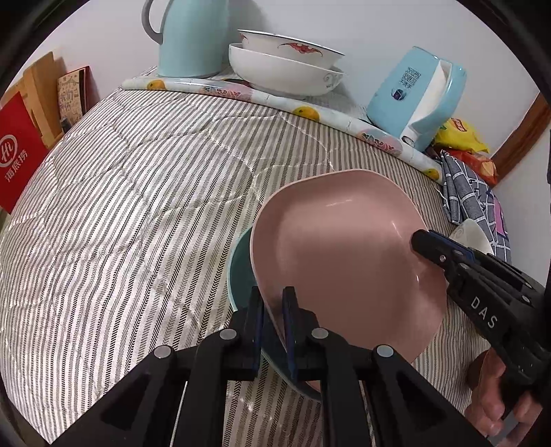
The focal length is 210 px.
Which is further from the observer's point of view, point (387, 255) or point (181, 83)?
point (181, 83)

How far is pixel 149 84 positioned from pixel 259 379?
41.1 cm

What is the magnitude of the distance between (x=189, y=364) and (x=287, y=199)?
11.7 centimetres

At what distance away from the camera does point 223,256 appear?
15.7cm

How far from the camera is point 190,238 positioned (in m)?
0.16

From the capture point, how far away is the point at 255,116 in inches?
10.32

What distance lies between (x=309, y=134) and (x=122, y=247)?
0.836 feet

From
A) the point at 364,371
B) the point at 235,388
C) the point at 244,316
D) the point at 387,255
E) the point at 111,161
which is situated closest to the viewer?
the point at 364,371

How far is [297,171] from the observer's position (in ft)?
0.73

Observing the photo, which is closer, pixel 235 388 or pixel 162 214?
pixel 235 388

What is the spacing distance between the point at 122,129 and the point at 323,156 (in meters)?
0.27

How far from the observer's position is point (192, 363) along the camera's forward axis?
0.06 meters

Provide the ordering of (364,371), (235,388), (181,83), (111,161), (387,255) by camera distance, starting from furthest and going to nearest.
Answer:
(181,83)
(111,161)
(387,255)
(235,388)
(364,371)

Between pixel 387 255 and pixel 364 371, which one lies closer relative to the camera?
pixel 364 371

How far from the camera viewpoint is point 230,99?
0.28m

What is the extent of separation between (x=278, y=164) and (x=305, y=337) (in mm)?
184

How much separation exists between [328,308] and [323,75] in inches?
11.16

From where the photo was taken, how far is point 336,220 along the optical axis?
6.44 inches

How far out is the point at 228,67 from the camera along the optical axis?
1.123ft

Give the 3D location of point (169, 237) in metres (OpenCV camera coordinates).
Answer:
(-0.084, 0.010, 0.153)

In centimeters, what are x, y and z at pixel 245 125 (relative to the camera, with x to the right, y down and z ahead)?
(-3.7, -12.4, 24.6)

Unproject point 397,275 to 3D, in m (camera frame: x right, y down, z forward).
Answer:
(0.101, 0.041, 0.150)

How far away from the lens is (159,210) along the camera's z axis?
0.537 ft
